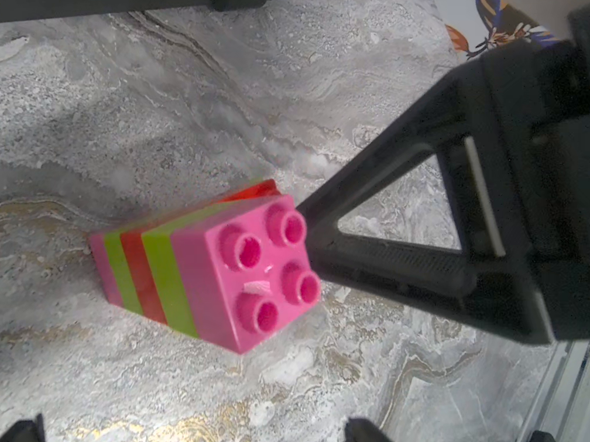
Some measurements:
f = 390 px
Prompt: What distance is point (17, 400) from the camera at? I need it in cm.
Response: 13.0 cm from the camera.

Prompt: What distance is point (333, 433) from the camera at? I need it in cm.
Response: 23.9 cm from the camera.

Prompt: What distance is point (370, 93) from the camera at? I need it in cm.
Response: 32.1 cm from the camera.

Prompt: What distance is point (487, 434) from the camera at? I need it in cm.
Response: 34.6 cm from the camera.

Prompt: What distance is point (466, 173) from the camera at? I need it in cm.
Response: 13.5 cm from the camera.

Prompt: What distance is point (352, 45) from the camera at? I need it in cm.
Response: 31.8 cm from the camera.

